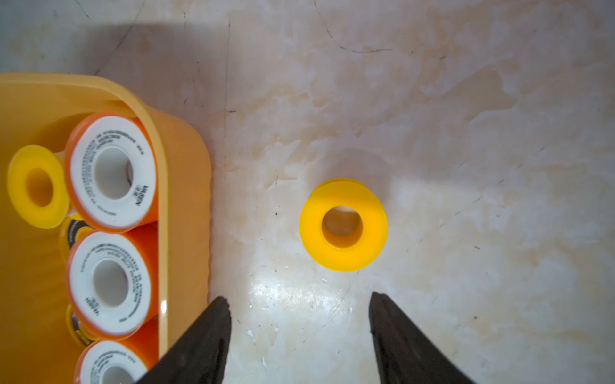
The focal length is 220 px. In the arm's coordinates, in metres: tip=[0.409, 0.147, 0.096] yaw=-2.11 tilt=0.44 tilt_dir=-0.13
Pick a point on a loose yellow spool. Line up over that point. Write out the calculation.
Loose yellow spool: pixel (343, 225)
Going straight down, the gripper lands at: (317, 258)
Error right in the picture ≈ 0.018 m
Error up in the picture ≈ 0.017 m
Picture right, in the arm's axes = (cos(yaw), sin(yaw)) = (cos(-2.11), sin(-2.11)) = (-0.513, -0.858)
Picture up, in the arm's axes = (-sin(yaw), cos(yaw)) = (0.858, -0.513)
Move = error right × picture right + error up × picture up = 0.018 × (-0.513, -0.858) + 0.017 × (0.858, -0.513) = (0.005, -0.024) m
Target = tip + move = (0.409, 0.147) + (0.005, -0.024) = (0.414, 0.123) m
Length of the move = √(0.005² + (-0.024)²) = 0.025 m
Lined up before the move (within 0.02 m)? 0.025 ≥ 0.02, so no
